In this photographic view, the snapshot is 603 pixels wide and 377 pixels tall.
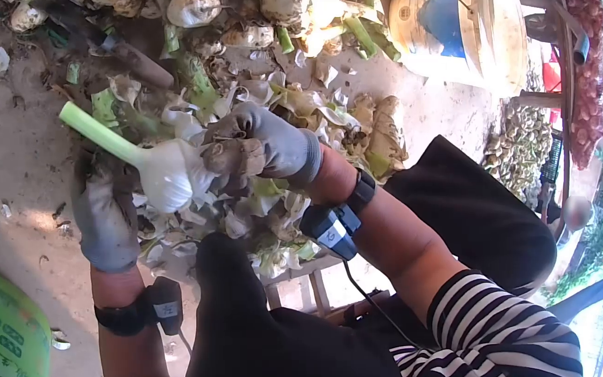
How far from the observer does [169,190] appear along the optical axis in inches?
8.57

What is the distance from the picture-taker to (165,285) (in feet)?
0.865

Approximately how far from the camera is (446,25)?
410mm

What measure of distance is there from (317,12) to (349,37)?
117 millimetres

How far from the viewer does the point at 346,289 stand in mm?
763

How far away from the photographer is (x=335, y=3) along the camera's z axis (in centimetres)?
32.8

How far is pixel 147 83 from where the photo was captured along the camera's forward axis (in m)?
0.327

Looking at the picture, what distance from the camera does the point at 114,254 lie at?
0.220m

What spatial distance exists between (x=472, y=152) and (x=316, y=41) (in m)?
0.849

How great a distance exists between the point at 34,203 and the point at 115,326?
0.263m

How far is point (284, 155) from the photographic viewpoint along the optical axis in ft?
0.787

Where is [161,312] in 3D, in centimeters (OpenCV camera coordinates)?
(-14.3, 13.7, 25.6)

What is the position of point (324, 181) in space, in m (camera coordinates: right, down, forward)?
(0.024, -0.007, 0.289)

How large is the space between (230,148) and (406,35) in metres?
0.496

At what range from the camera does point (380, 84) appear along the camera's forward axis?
22.59 inches

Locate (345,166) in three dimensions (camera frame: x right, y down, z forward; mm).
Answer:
(45, -22, 288)
